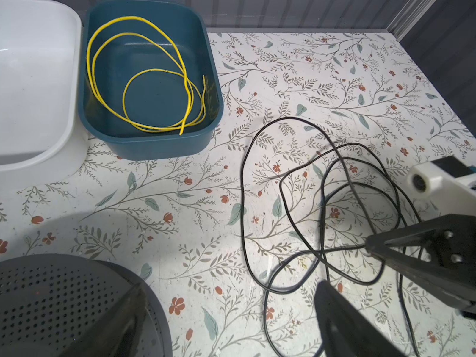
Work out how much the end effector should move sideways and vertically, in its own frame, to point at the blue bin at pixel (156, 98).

11.5 cm to the left, 5.1 cm up

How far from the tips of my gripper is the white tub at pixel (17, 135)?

approximately 34.1 cm

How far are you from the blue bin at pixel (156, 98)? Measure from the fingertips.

approximately 30.6 cm

